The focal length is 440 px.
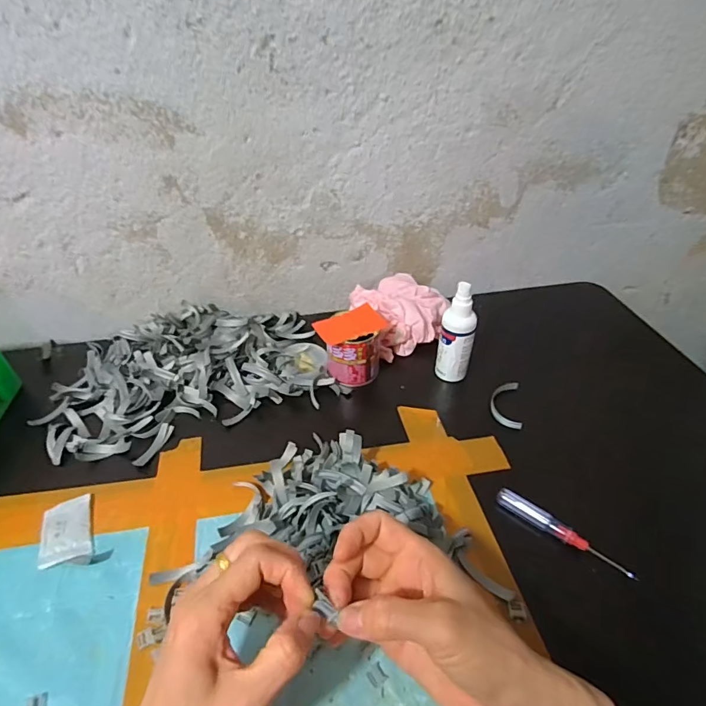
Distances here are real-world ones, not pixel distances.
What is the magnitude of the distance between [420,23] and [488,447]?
0.454 metres

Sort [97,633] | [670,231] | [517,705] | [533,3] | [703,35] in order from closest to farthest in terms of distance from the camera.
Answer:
[517,705] → [97,633] → [533,3] → [703,35] → [670,231]

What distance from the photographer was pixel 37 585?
364mm

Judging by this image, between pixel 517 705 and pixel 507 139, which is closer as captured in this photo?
pixel 517 705

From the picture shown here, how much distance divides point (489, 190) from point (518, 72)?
0.138 metres

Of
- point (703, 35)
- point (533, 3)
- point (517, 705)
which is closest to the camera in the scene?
point (517, 705)

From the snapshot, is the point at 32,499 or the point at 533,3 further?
the point at 533,3

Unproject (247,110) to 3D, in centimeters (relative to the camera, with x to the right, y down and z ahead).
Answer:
(-11.6, -26.7, 48.6)

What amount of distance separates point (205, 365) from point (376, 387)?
219 millimetres

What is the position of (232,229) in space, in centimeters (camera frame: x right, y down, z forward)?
(-15.4, -15.9, 56.8)

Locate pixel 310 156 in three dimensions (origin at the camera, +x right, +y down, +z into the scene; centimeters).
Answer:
(-5.2, -23.6, 53.1)

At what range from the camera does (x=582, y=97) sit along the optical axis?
1.800 ft

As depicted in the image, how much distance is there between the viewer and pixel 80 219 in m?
0.525

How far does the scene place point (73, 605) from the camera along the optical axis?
0.355 metres

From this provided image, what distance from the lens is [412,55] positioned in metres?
0.485

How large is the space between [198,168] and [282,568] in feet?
1.473

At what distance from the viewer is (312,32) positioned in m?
0.454

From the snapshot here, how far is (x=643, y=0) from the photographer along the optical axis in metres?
0.494

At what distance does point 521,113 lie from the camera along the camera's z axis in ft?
1.787

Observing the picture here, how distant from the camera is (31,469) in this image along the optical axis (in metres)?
0.452

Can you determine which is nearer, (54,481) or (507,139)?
(54,481)

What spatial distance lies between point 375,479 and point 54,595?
0.280 m

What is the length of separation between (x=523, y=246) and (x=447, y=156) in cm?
19.6
